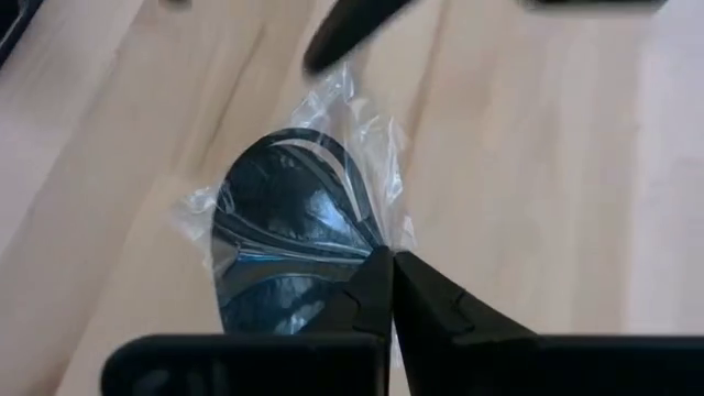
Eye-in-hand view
the wrapped disc @ (293,248) z distance from camera = 5.2 inches
farther one between the point at (50,55) and the point at (470,121) = the point at (470,121)
camera depth of the point at (669,227) = 11.2 inches
the point at (686,312) z distance from camera = 10.7 inches
depth to the point at (607,190) = 10.8 inches
